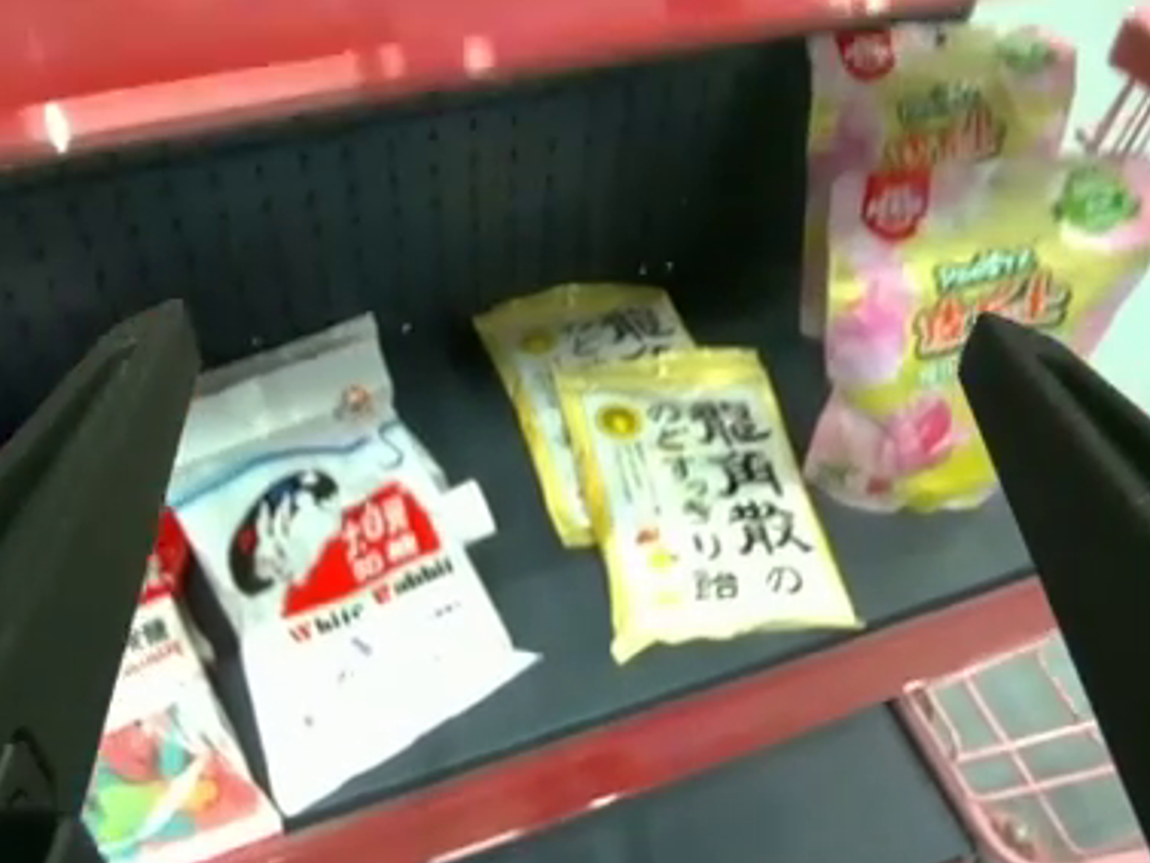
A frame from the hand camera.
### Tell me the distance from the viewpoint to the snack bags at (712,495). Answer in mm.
553 millimetres.

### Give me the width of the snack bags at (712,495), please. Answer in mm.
125 millimetres.

